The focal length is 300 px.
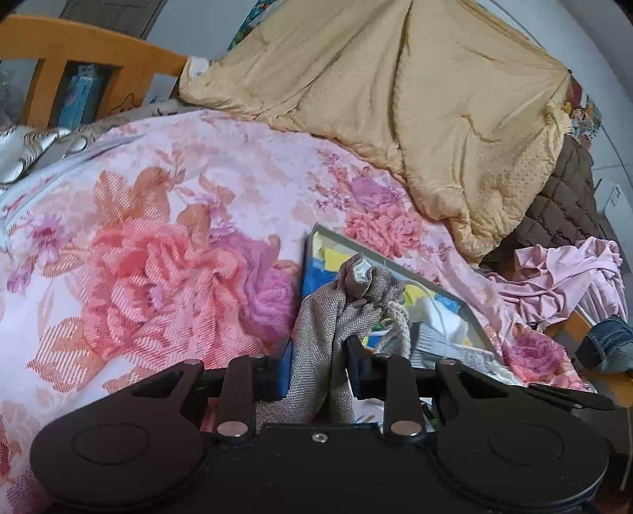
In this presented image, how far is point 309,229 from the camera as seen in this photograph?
493 mm

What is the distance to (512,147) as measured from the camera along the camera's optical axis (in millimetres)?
802

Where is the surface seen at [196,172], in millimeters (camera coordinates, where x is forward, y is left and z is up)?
(297, 138, 112)

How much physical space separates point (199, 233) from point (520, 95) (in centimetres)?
136.4

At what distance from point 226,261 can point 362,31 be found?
3.339 ft

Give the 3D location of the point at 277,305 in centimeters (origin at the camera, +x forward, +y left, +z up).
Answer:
(29.0, 4.1, -3.2)

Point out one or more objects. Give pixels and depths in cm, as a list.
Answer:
- yellow quilt [415,98]: 85.9 cm
- brown quilted cover [562,205]: 69.5 cm
- grey-brown drawstring pouch [336,316]: 15.6 cm

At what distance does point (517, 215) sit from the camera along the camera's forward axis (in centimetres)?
75.3

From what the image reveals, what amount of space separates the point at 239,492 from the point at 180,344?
5.04 inches

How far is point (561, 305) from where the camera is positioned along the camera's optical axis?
549 mm

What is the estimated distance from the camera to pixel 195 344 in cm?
16.2

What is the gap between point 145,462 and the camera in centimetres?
4.2

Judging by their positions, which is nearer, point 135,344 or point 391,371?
point 391,371

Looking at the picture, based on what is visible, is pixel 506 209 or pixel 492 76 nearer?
pixel 506 209

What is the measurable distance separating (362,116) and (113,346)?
866 millimetres

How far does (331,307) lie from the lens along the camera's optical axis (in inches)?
6.09

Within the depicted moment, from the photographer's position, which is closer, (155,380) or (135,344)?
(155,380)

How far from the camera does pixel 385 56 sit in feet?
2.687
